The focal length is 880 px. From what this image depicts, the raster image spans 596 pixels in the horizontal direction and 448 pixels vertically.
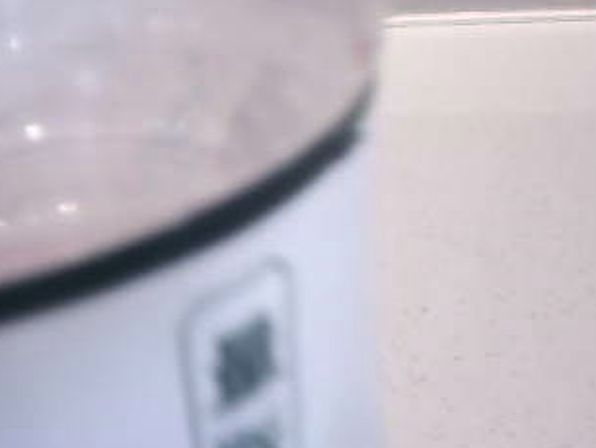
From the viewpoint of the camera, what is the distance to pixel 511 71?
421 mm

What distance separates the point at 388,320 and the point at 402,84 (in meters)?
0.184

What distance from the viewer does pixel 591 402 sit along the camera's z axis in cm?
22.4

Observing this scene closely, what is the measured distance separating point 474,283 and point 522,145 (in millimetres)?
100

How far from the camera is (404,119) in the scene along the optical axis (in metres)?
0.378

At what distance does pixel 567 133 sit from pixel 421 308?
0.441 ft

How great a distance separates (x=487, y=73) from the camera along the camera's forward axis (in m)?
0.420

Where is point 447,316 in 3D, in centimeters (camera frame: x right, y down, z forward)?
(4.2, 2.6, 25.6)

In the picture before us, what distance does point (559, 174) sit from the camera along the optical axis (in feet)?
1.078

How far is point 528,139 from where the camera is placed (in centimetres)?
35.6

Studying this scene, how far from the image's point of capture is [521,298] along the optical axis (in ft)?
0.861

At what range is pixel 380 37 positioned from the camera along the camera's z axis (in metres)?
0.467

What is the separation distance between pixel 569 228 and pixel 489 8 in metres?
0.217

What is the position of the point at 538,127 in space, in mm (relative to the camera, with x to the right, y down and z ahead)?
(96, -39, 365)

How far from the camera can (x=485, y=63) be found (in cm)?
43.0

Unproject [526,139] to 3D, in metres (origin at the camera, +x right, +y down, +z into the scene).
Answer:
(0.090, -0.033, 0.356)
